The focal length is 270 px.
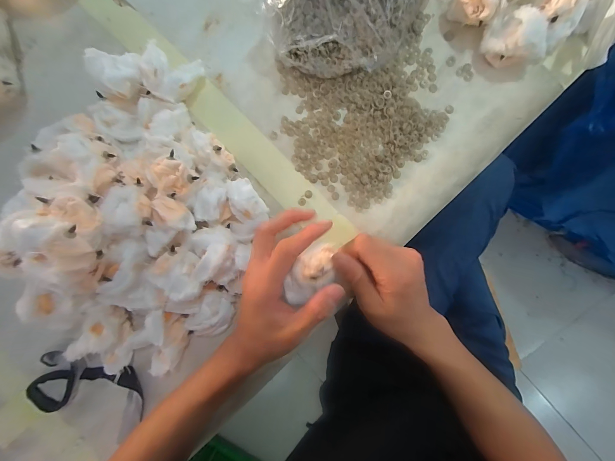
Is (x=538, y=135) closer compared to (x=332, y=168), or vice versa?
(x=332, y=168)

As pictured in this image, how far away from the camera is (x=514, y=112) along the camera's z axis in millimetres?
290

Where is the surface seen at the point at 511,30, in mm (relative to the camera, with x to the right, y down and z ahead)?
(198, -194, 260)

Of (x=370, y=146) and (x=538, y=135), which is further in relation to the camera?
(x=538, y=135)

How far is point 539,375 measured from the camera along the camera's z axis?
3.352ft

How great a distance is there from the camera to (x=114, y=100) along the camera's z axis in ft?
1.01

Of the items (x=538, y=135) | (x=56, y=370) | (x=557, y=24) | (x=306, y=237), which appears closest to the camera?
(x=306, y=237)

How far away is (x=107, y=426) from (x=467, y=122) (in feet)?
1.91

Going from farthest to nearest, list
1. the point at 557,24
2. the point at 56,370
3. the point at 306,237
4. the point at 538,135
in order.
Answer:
the point at 538,135, the point at 56,370, the point at 557,24, the point at 306,237

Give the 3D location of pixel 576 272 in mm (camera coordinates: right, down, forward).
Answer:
(952, 150, 950)

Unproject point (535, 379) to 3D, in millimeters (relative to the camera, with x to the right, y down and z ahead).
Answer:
(874, 572, 1027)

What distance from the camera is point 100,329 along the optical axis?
0.30 meters

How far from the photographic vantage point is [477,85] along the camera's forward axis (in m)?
0.29

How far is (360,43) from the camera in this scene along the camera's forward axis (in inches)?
11.49

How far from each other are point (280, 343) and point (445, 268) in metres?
0.28

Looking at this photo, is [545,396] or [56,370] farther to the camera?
[545,396]

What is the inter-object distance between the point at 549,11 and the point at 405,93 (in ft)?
0.44

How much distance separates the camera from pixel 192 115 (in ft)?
1.09

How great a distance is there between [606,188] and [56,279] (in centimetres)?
88.1

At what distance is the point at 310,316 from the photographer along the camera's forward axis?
0.23 meters

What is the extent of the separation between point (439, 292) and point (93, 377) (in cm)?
48.6

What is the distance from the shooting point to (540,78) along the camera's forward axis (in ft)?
0.94

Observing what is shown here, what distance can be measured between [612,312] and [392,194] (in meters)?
1.20
